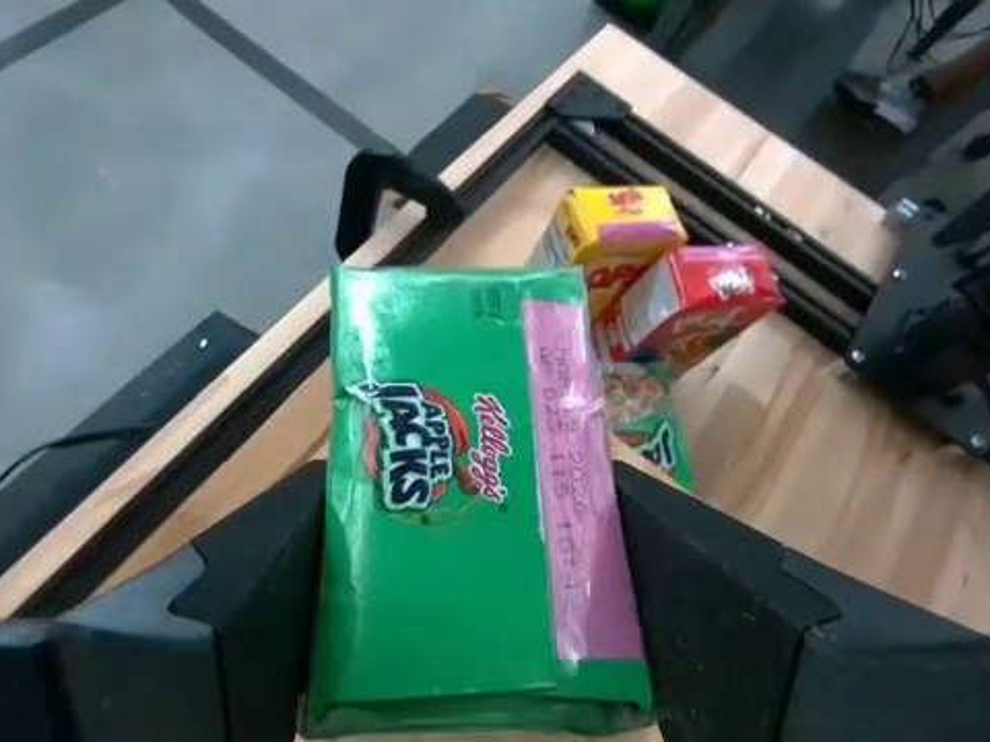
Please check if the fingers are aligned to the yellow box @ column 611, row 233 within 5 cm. no
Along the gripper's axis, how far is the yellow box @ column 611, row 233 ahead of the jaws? The yellow box @ column 611, row 233: 31.6 cm.
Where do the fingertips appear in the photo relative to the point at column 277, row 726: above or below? In the photo, the fingertips are above the point at column 277, row 726.
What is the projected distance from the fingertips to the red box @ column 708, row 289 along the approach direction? The red box @ column 708, row 289: 29.9 cm.
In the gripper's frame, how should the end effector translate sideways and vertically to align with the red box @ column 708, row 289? It's 16.7 cm to the right and 3.2 cm down.
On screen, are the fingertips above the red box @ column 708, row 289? No.
